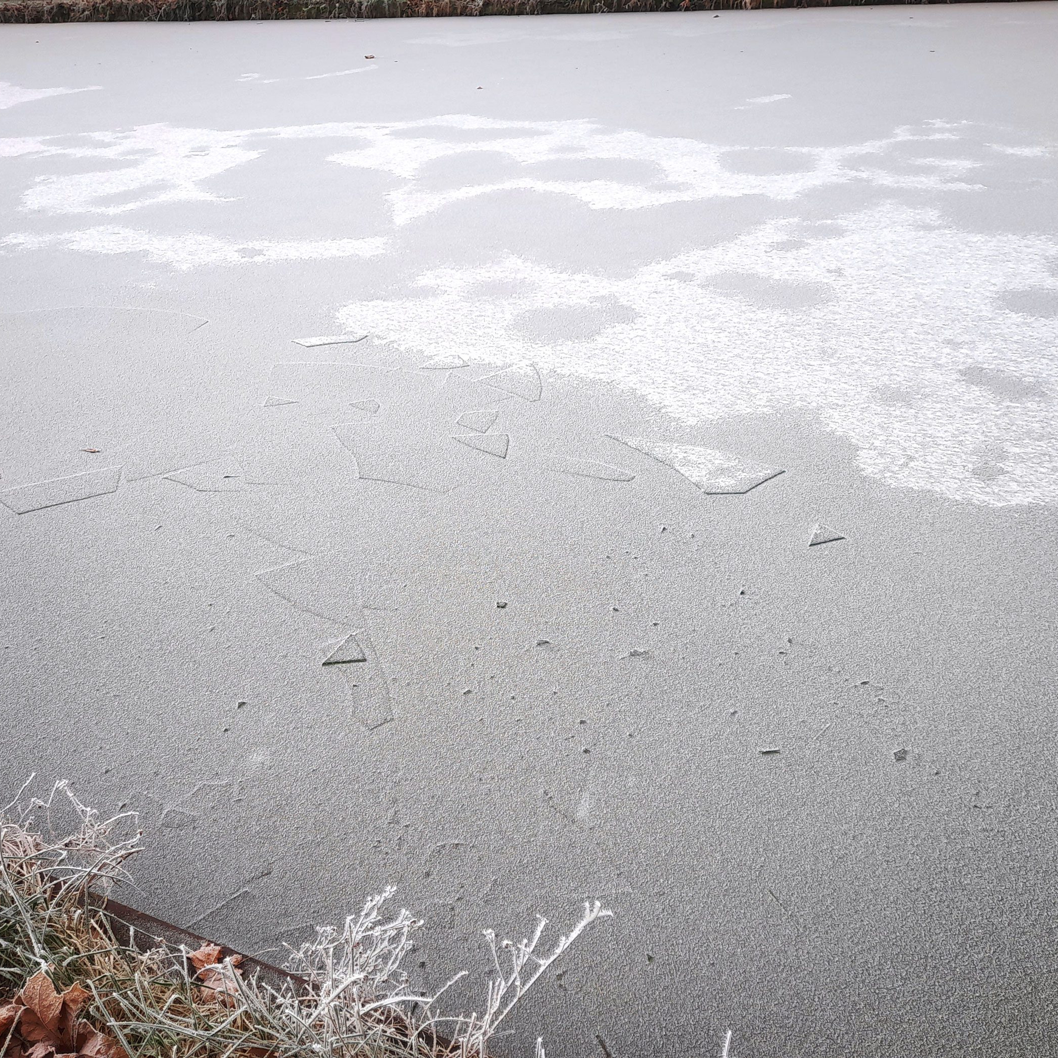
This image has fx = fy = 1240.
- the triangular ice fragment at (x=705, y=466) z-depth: 4.62 meters
